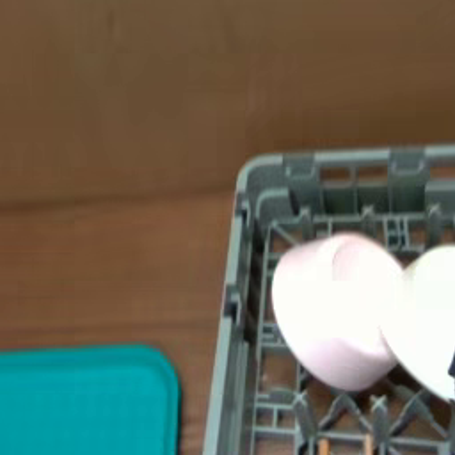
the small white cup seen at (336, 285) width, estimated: 8.3 centimeters
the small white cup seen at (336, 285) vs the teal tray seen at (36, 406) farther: the teal tray
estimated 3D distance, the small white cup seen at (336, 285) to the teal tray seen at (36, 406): 31.3 centimeters
